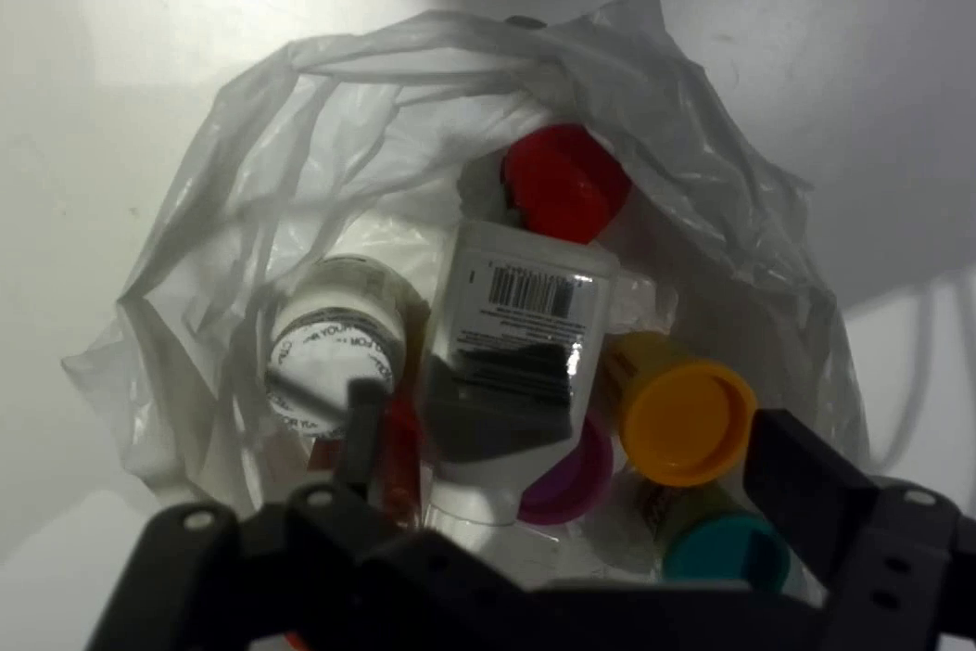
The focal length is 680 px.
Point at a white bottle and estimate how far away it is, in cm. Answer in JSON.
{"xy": [521, 307], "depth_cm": 20.0}
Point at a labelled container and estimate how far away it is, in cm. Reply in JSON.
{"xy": [681, 402], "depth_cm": 25.7}
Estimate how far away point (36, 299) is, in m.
0.284
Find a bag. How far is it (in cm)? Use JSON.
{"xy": [364, 126], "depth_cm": 23.2}
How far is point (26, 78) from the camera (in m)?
0.254
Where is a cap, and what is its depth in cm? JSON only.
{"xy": [566, 492], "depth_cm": 26.7}
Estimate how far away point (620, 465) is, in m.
0.321
